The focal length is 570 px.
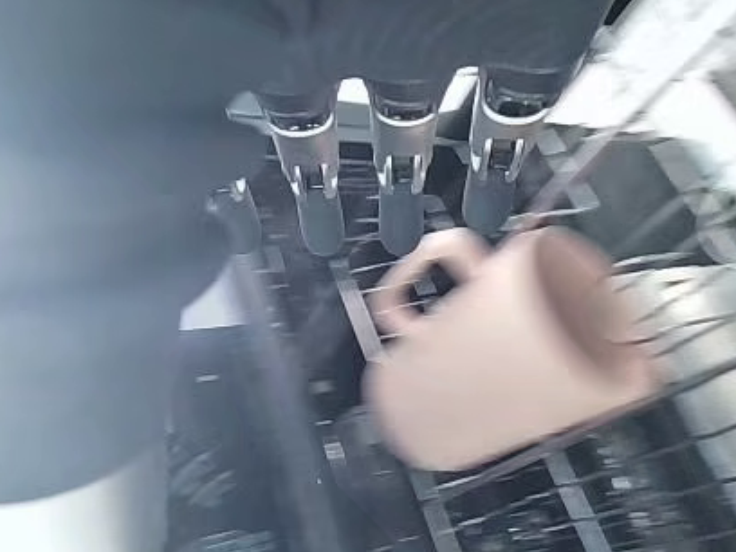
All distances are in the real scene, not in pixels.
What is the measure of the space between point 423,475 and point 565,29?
221 millimetres

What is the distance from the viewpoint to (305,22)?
0.218 ft

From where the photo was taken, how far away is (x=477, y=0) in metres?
0.074

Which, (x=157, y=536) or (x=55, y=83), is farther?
(x=157, y=536)

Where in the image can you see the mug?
(513,345)

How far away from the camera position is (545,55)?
0.088 m

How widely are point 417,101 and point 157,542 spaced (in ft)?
0.362

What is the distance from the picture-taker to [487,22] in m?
0.079

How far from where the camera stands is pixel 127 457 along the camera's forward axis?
0.066 meters

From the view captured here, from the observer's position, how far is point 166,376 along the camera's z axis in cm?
6.9

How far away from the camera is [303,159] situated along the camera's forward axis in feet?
0.487

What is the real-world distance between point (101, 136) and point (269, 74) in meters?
0.021

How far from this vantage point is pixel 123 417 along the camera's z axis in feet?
0.209

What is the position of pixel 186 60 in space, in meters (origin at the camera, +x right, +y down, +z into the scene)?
(-0.016, -0.019, 0.052)

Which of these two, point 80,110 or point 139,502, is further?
point 139,502

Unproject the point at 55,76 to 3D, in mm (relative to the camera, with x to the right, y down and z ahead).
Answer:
(-25, -16, 46)

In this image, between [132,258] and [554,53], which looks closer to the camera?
[132,258]

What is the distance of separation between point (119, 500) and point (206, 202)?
3.7cm
